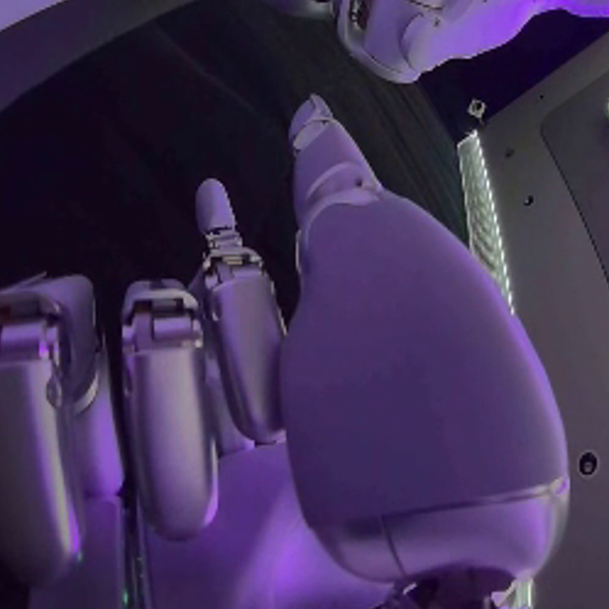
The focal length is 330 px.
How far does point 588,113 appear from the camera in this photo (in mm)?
1673

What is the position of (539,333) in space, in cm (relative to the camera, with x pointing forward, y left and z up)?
(145.2, -120.0, -15.5)

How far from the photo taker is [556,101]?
77.11 inches

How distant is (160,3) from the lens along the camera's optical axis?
0.331 metres

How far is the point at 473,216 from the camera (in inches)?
87.09

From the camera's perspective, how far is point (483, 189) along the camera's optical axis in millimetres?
2239

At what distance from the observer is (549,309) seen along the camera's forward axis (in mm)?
1463

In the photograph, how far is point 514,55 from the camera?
2.141m

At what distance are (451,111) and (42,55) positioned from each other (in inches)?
121.93

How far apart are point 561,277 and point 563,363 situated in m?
0.405

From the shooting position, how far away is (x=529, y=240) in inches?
67.63

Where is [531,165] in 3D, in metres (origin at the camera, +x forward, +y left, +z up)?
(1.931, -1.633, 0.747)

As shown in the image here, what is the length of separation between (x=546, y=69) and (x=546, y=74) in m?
0.037

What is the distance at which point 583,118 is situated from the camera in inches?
66.75

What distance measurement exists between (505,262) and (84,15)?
2.151m

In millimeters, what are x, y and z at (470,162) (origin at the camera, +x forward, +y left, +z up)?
(2482, -1425, 933)
